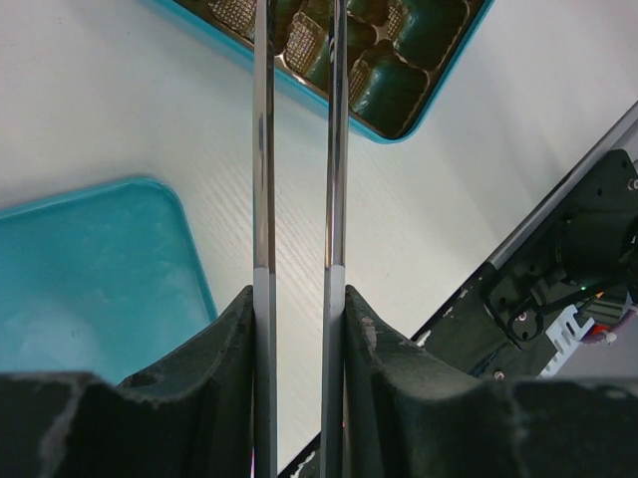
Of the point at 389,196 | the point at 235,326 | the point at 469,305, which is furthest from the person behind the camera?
the point at 469,305

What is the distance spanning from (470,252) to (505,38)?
0.574 ft

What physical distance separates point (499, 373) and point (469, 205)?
0.464 ft

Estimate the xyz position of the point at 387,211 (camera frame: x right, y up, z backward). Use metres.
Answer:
(0.049, 0.020, -0.316)

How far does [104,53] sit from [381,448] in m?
0.262

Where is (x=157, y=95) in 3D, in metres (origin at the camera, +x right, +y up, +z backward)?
(-0.096, 0.086, -0.252)

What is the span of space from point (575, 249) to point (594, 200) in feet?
0.225

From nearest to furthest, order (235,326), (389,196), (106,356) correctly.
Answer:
(235,326), (106,356), (389,196)

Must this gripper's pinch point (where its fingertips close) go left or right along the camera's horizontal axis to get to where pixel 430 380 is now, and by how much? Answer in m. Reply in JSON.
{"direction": "right", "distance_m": 0.025}

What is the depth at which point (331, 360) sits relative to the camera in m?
0.110

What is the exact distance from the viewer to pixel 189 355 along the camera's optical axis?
0.086m

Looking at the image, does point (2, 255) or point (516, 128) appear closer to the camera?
point (2, 255)

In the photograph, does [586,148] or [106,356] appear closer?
[106,356]

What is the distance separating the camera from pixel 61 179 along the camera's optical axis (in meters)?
0.236

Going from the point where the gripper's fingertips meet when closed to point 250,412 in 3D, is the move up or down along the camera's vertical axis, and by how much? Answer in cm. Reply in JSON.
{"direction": "down", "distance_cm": 2.0}

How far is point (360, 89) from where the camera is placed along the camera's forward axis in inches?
11.43

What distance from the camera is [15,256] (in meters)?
0.228

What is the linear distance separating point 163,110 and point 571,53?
1.133ft

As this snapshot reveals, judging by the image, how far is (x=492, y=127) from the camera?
349mm

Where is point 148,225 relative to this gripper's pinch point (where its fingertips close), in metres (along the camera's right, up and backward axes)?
(-0.095, 0.027, -0.104)

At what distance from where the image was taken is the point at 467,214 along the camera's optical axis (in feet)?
1.128

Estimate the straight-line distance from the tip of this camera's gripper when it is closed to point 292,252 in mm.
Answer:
142

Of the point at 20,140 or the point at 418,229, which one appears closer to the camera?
the point at 20,140

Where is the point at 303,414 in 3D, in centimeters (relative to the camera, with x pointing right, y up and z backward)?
(-1.1, -12.3, -30.0)

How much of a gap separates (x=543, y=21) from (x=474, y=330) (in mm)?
264

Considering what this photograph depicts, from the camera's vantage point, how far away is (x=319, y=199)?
11.61 inches

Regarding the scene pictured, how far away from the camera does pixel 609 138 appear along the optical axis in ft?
1.312
